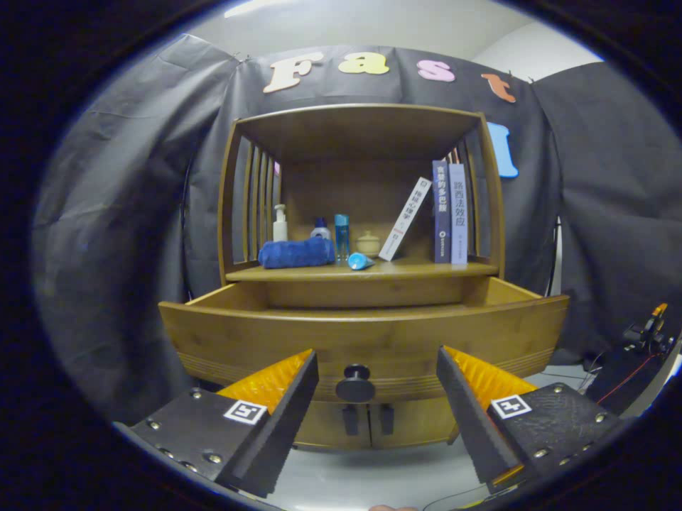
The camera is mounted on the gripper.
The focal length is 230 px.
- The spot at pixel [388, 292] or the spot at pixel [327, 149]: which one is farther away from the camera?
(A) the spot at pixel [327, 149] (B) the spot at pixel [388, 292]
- A
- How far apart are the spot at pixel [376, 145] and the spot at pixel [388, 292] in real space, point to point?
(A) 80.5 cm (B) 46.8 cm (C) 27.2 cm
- B
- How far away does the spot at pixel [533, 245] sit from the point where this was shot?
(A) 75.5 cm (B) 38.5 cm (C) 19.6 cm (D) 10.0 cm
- A
